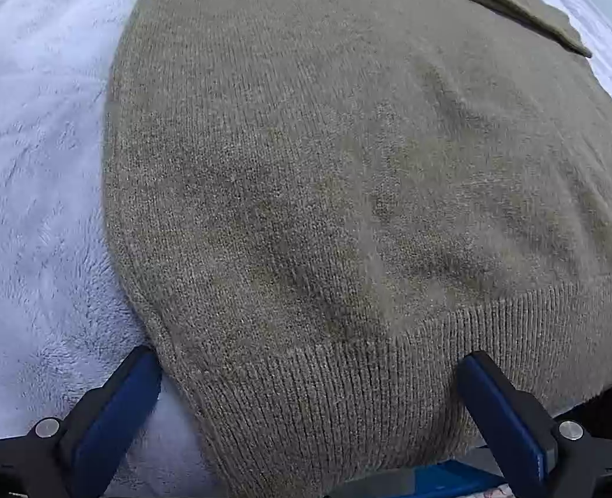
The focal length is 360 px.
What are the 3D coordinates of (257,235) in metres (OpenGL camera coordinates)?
(-0.014, 0.004, -0.101)

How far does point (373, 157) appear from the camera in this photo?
0.389ft

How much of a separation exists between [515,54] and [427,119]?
0.414 ft

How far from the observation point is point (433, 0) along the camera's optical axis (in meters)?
0.18

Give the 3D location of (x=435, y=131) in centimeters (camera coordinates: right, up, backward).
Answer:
(5.1, 4.6, -13.0)

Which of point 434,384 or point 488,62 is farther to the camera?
point 488,62

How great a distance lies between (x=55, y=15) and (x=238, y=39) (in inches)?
4.07

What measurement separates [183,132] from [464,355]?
0.11 meters

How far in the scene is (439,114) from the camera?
134 millimetres

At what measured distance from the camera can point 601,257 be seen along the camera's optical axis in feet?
0.42

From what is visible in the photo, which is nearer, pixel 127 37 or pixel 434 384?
pixel 434 384

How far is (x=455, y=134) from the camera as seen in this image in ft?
0.43

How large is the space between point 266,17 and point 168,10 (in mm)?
47

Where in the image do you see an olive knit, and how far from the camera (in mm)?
(365, 155), 118 mm

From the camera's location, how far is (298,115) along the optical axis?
115mm

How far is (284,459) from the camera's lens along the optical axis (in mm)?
89

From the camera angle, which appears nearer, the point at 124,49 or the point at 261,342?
the point at 261,342

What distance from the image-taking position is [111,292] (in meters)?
0.09
